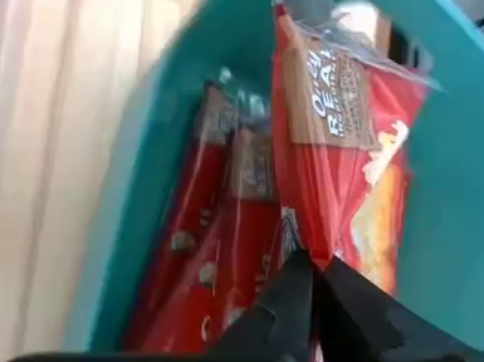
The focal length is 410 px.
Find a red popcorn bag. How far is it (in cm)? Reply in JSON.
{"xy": [198, 189], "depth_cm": 18.3}
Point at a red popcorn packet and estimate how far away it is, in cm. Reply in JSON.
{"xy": [177, 336], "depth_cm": 16.6}
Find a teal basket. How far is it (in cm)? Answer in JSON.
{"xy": [472, 132], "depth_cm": 21.0}
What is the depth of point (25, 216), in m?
0.180
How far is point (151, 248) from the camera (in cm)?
19.5
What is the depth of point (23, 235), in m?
0.179
